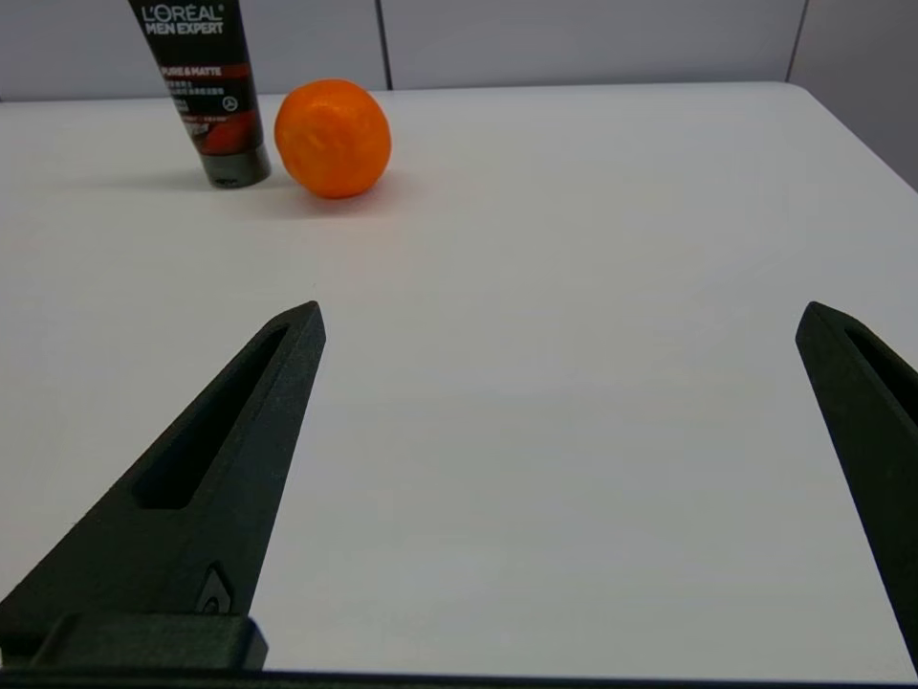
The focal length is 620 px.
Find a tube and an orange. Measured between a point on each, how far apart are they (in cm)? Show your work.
Tube: at (191, 27), depth ~ 38.6 cm
Orange: at (332, 125), depth ~ 38.3 cm
Offset in the image plane ~ 11.0 cm
Depth offset = 38.6 - 38.3 = 0.3 cm
Total distance = sqrt(offset in the image plane**2 + depth offset**2) = sqrt(11.0**2 + 0.3**2) = 11.0 cm
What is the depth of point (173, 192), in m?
0.454
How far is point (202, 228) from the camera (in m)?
0.410
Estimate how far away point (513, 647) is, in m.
0.191
